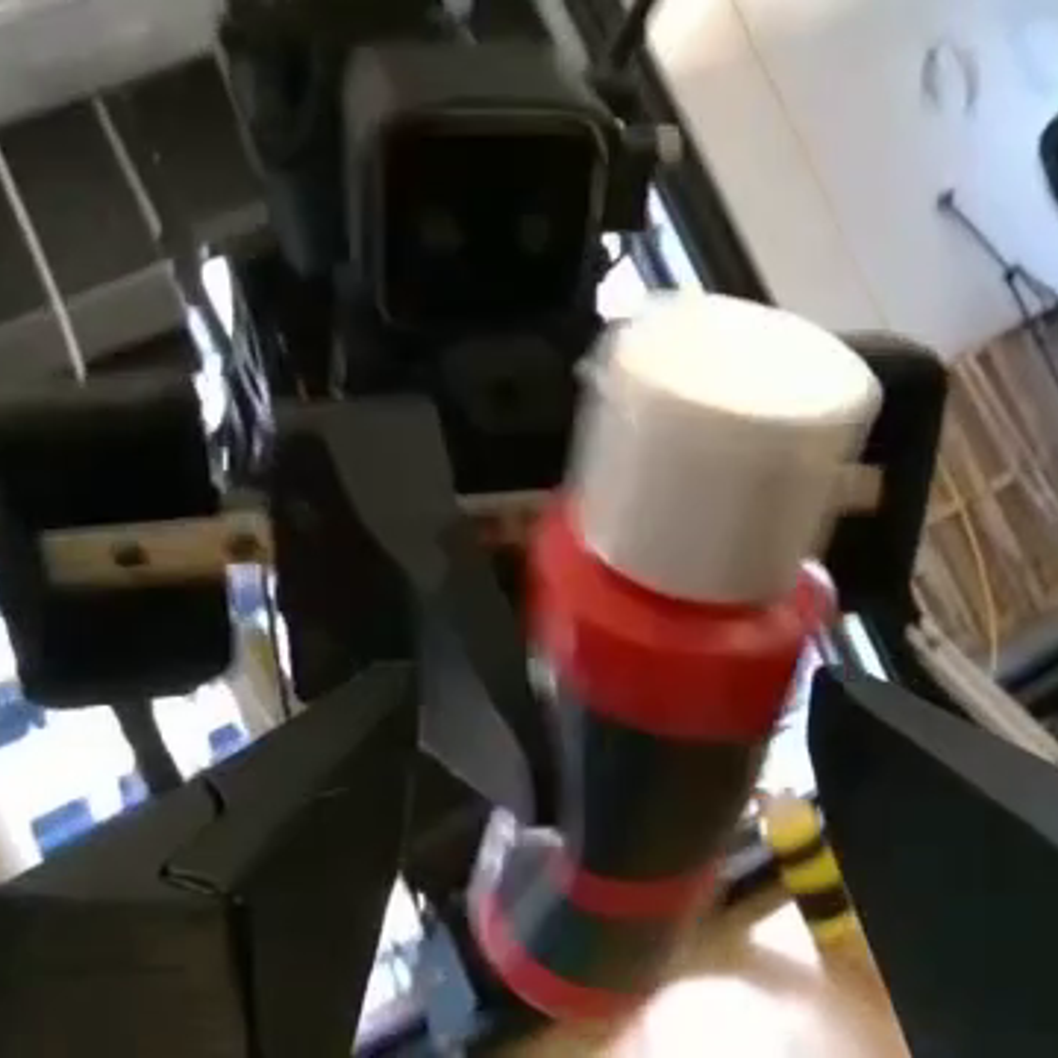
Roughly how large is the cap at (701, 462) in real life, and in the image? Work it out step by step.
Actual size: about 3.1 cm
Opposite edges: (650, 589), (766, 306)
Apparent size = sqrt((766 - 650)^2 + (589 - 306)^2) = 306 px
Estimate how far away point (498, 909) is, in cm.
13.1
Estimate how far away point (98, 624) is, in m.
0.178
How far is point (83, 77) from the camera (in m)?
3.057
